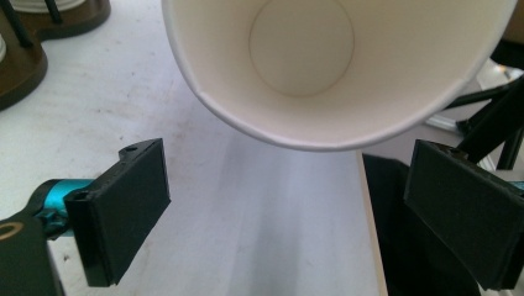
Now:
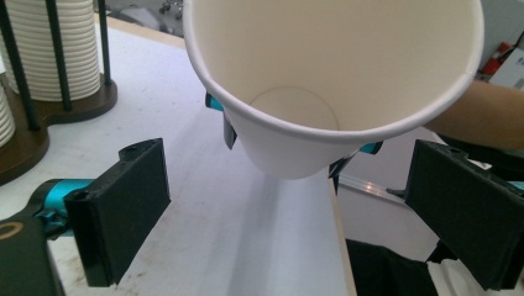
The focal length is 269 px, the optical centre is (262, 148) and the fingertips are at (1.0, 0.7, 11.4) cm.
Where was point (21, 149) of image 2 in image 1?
[19, 68]
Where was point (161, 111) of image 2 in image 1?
[161, 22]
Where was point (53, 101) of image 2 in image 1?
[40, 13]
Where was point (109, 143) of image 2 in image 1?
[110, 60]
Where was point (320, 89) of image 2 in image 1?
out of view
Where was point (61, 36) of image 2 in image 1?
out of view
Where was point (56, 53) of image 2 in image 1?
out of view
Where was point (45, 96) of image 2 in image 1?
[28, 7]
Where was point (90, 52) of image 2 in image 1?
out of view
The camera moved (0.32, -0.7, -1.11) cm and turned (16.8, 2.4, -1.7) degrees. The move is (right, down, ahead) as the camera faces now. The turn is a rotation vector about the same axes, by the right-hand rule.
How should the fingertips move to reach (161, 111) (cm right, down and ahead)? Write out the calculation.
Match in image 1: (161, 22)
Lens distortion: small
With the camera's turn undone = (161, 22) rotated by (-16.8, -2.4, 1.7) degrees = (160, 105)
Shift in y = 105 - 111 = -6 px, too small to triangulate
Depth by eye ≈ 31.3 cm
Right of the camera = (x - centre x) * depth / focal length = (161 - 262) * 31.3 / 269 = -11.8 cm
Down from the camera = (y - centre y) * depth / focal length = (111 - 148) * 31.3 / 269 = -4.3 cm
Offset = (right, down, depth) - fingertips = (-11.8, -4.3, 31.3) - (1.0, 0.7, 11.4) = (-12.8, -5.0, 19.9) cm
If I closed now, would that point be between the fingertips? no
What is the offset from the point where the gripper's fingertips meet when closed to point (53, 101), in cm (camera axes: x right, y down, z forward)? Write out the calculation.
Match in image 1: (40, 13)
Lens distortion: small
With the camera's turn undone = (40, 13) rotated by (-16.8, -2.4, 1.7) degrees = (47, 92)
Shift in y = 92 - 101 = -9 px, too small to triangulate
Depth by eye ≈ 25.3 cm
Right of the camera = (x - centre x) * depth / focal length = (53 - 262) * 25.3 / 269 = -19.7 cm
Down from the camera = (y - centre y) * depth / focal length = (101 - 148) * 25.3 / 269 = -4.4 cm
Offset = (right, down, depth) - fingertips = (-19.7, -4.4, 25.3) - (1.0, 0.7, 11.4) = (-20.7, -5.1, 13.9) cm
If I closed now, would that point be between the fingertips? no
